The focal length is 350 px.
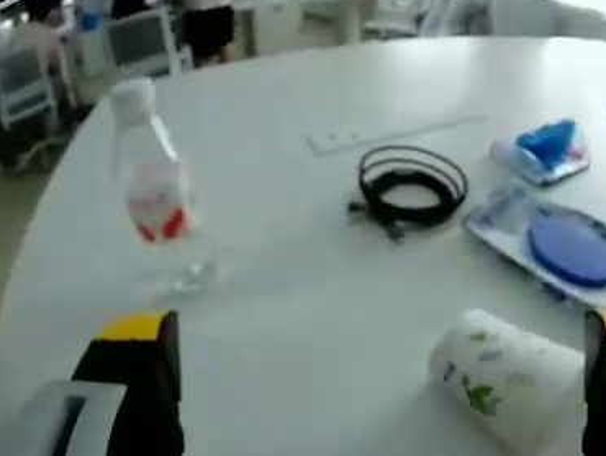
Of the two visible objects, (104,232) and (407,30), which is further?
(407,30)

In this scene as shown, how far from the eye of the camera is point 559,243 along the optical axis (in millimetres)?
256

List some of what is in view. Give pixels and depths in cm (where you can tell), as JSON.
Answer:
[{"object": "round white table", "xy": [333, 440], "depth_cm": 18.7}, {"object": "blue tissue pack", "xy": [546, 148], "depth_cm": 35.7}, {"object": "coiled black cable", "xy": [410, 186]}, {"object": "clear water bottle", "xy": [153, 202]}, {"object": "printed paper cup", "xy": [505, 378], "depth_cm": 14.6}]

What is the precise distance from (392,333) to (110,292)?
25.4cm

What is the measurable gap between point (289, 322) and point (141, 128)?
0.172 m

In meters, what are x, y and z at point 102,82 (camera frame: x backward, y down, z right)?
(-3.075, -1.392, -2.259)

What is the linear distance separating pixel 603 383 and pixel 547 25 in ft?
6.099

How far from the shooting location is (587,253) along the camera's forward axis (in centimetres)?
23.8

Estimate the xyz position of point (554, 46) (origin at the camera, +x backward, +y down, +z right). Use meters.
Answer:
(-0.968, -0.699, 0.978)

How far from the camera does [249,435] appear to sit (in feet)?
0.638

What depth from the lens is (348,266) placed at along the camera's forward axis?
0.973 feet

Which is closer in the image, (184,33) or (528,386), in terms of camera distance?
(528,386)

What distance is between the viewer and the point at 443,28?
1.916 metres

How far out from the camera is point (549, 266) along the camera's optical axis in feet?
0.791

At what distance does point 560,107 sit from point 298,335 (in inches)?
25.21

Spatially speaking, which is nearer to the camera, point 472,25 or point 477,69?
point 477,69

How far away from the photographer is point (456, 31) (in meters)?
1.982

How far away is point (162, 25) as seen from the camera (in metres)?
1.649
